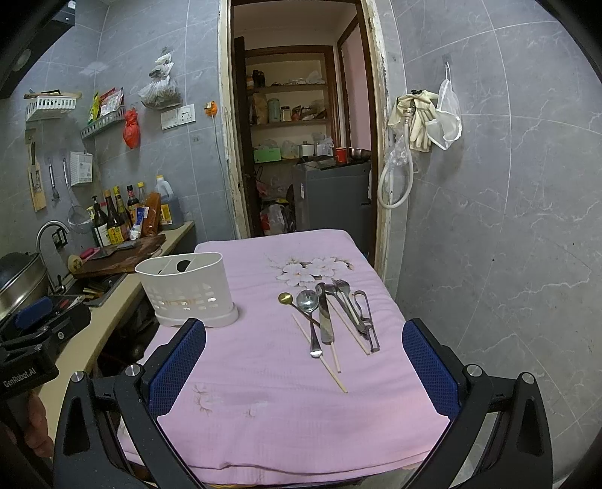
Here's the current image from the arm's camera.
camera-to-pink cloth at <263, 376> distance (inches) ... 11.7
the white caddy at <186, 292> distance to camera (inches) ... 14.2
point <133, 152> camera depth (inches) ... 31.8
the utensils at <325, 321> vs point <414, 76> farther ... point <414, 76>
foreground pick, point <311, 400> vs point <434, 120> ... point <311, 400>
